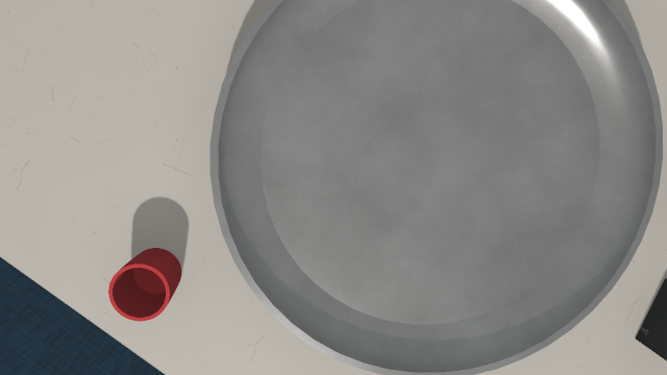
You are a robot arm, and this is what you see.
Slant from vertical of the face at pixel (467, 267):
90°
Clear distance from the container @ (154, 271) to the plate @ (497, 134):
3.4 cm
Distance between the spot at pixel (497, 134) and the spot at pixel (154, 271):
20.4 cm
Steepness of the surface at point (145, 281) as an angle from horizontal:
1°
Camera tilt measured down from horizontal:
80°
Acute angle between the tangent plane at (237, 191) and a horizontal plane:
34°
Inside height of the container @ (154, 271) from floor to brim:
3.3 cm
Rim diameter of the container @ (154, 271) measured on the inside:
2.7 cm
